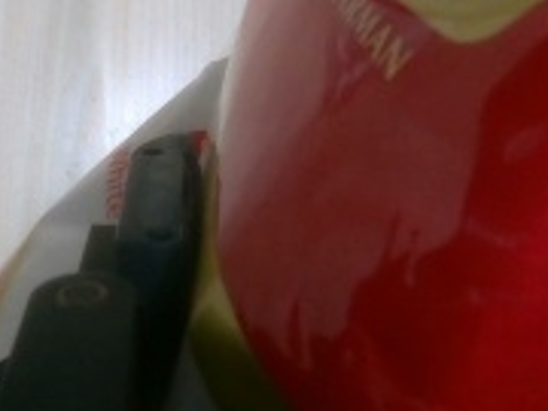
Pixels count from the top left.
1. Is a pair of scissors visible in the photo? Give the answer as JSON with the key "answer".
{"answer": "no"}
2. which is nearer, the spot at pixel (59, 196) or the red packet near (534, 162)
red packet near (534, 162)
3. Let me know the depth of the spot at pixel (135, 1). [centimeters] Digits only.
28
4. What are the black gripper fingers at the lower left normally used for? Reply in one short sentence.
They are used for grasping and holding objects.
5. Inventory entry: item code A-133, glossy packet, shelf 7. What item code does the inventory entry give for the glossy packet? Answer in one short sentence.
The item code is A-133.
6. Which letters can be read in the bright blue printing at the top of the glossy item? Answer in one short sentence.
The printing is gold rather than blue, and the letters RMAN can be read.
